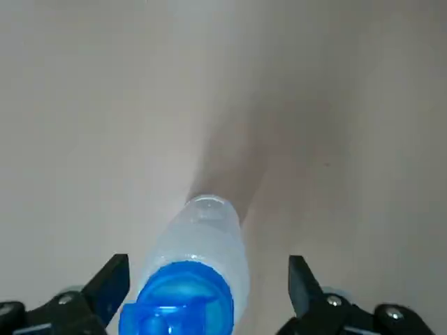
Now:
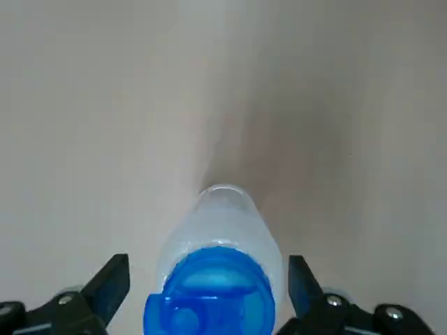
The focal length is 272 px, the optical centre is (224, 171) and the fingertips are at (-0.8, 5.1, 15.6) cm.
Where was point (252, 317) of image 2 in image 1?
[215, 322]
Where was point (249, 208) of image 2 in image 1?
[226, 221]
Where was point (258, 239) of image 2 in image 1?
[225, 253]
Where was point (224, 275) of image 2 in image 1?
[191, 286]
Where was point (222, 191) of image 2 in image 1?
[204, 203]
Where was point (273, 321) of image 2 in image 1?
[231, 326]
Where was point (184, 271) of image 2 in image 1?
[156, 283]
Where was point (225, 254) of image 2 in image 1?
[192, 267]
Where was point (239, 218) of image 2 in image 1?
[210, 234]
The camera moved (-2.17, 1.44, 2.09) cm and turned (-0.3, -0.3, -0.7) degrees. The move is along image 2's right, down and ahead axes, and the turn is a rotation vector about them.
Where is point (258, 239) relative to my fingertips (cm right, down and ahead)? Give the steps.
In image 1: (225, 253)
Lens distortion: small
Corrected for the turn = (225, 253) rotated by (0.3, 0.3, 0.7) degrees = (225, 251)
Disparity in x = 225 - 258 = -33 px
Pixels from centre = 225 - 224 = 1 px
Depth = (focal length * move right - pixels from centre * move ahead) / disparity = (272 * (-2.17) - 1 * 2.09) / (-33) = (-590.24 - 2.09) / (-33) = -592.33 / (-33) = 17.9 cm
Right of the camera = (x - centre x) * depth / focal length = (258 - 224) * 17.9 / 272 = 2.2 cm
Down from the camera = (y - centre y) * depth / focal length = (239 - 171) * 17.9 / 272 = 4.5 cm
Offset = (right, down, depth) - fingertips = (2.2, 4.5, 17.9) - (-0.8, 5.1, 15.6) = (3.0, -0.6, 2.3) cm
Would closing now pinch that exact spot? no
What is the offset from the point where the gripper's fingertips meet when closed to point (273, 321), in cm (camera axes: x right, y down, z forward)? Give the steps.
In image 1: (231, 326)
Lens distortion: small
Corrected for the turn = (231, 326) rotated by (0.3, 0.3, 0.7) degrees = (231, 324)
Disparity in x = 231 - 273 = -42 px
Pixels from centre = 231 - 224 = 7 px
Depth = (focal length * move right - pixels from centre * move ahead) / disparity = (272 * (-2.17) - 7 * 2.09) / (-42) = (-590.24 - 14.63) / (-42) = -604.87 / (-42) = 14.4 cm
Right of the camera = (x - centre x) * depth / focal length = (273 - 224) * 14.4 / 272 = 2.6 cm
Down from the camera = (y - centre y) * depth / focal length = (321 - 171) * 14.4 / 272 = 7.9 cm
Offset = (right, down, depth) - fingertips = (2.6, 7.9, 14.4) - (-0.8, 5.1, 15.6) = (3.4, 2.8, -1.2) cm
Would closing now pinch that exact spot? no
